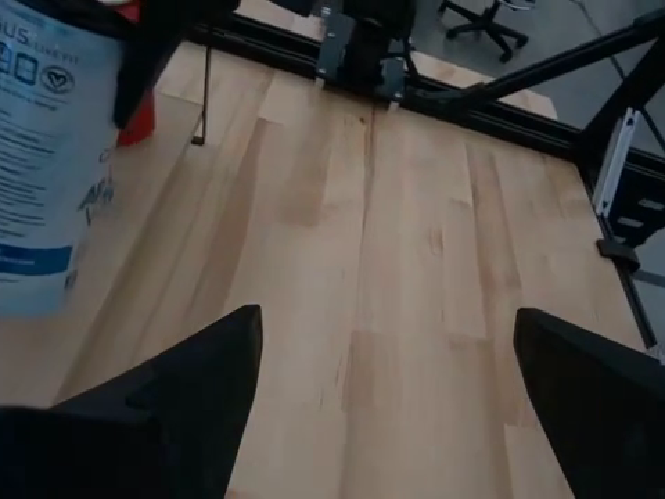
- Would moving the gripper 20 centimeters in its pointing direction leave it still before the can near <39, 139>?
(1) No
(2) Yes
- 1
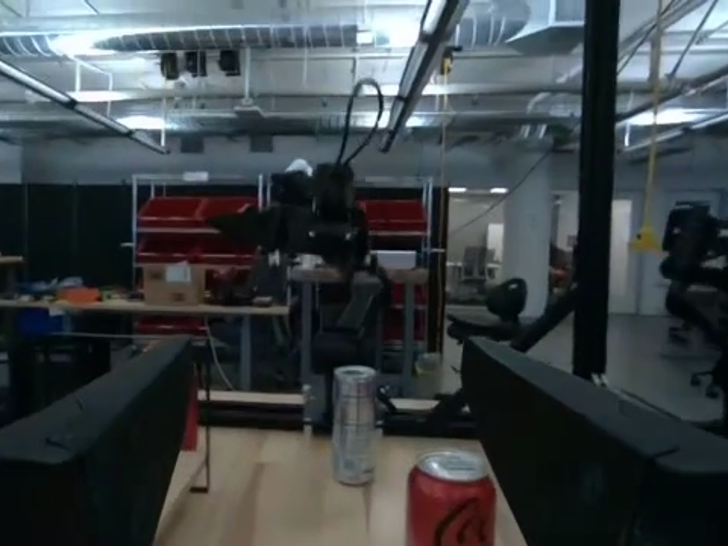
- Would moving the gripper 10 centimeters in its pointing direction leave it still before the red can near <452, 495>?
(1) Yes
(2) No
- 1
